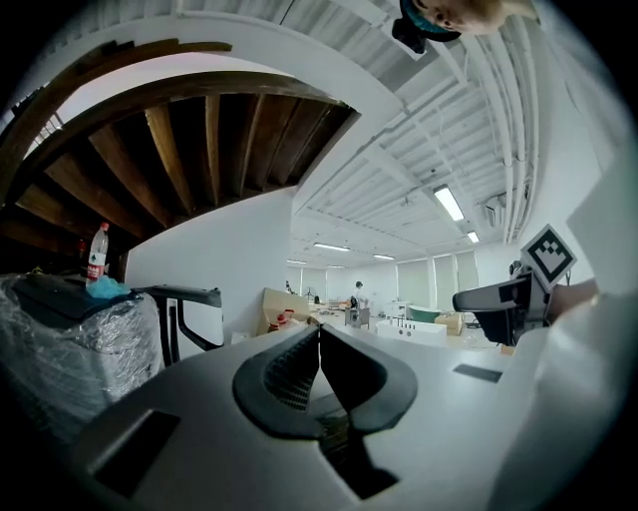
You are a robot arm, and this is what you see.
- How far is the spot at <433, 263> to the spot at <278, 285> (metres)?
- My estimate is 5.74 m.
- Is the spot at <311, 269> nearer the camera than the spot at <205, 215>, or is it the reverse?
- The spot at <205, 215> is closer.
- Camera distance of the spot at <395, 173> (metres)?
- 1.45 m from the camera.
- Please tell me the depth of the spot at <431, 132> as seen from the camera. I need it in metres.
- The camera is 1.03 m from the spot at <431, 132>.
